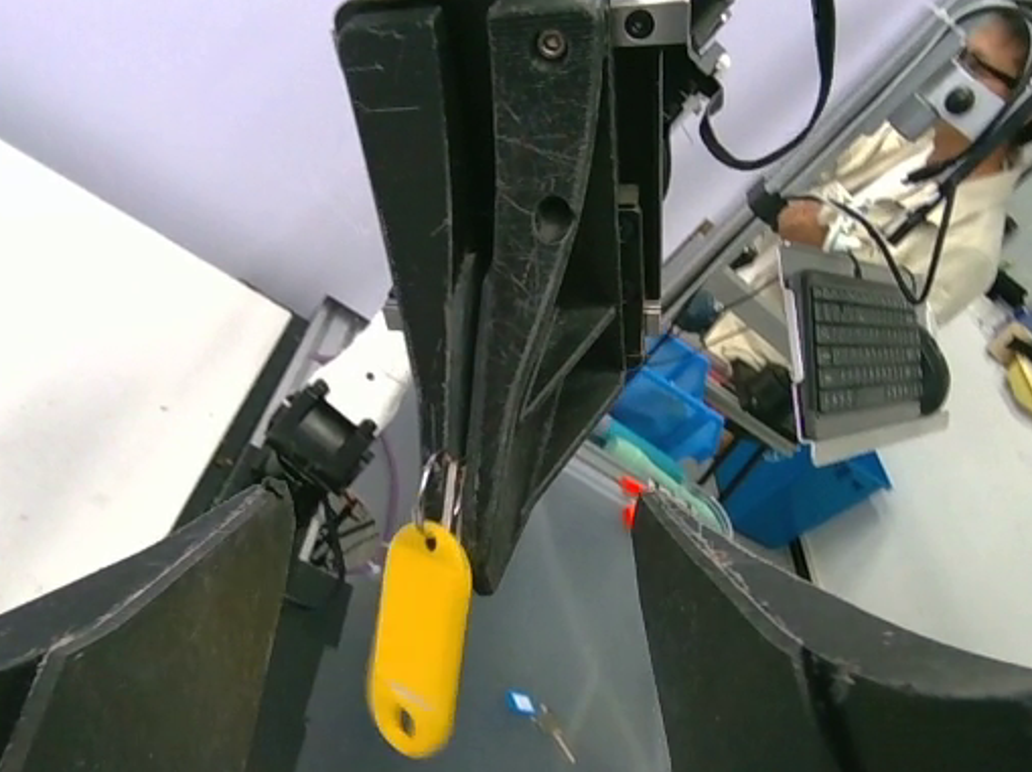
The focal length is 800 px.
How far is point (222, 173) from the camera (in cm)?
83.3
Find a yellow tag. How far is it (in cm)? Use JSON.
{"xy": [418, 645], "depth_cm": 15.6}
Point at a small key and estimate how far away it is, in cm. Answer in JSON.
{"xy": [544, 718], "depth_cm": 73.7}
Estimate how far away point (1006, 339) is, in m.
2.605
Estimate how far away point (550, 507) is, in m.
0.942
